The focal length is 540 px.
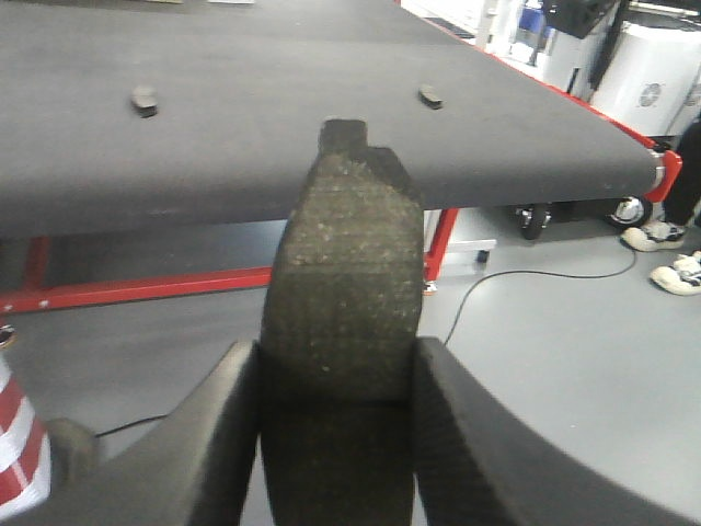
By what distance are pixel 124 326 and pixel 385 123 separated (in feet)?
3.727

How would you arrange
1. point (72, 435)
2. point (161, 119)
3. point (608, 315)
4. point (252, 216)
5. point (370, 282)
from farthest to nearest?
point (608, 315) → point (72, 435) → point (161, 119) → point (252, 216) → point (370, 282)

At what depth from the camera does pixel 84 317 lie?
167.9cm

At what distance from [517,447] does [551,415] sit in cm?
169.7

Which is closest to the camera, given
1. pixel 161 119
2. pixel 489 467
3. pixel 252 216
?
pixel 489 467

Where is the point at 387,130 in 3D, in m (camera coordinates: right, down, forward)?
(0.086, -0.185, 0.914)

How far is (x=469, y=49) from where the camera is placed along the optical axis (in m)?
1.483

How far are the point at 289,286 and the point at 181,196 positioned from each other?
0.631 metres

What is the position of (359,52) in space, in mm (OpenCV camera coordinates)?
(57, -459, 1322)

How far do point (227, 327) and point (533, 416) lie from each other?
96.1 centimetres

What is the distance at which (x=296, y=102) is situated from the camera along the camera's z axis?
974 millimetres

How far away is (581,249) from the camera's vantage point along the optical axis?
236.5 cm

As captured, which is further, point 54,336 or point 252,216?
point 54,336

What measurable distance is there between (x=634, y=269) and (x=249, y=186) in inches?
83.44

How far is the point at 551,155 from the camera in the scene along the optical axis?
0.925 m

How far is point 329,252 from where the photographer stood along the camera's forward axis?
113 mm

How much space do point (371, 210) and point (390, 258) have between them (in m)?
0.012

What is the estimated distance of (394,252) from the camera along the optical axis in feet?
0.371

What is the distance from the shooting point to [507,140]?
0.950m

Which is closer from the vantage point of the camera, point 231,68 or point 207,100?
point 207,100

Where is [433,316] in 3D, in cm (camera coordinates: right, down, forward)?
(33.7, 26.6, 188.1)

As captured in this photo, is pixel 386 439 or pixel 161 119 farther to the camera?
pixel 161 119

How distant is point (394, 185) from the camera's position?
4.71 inches
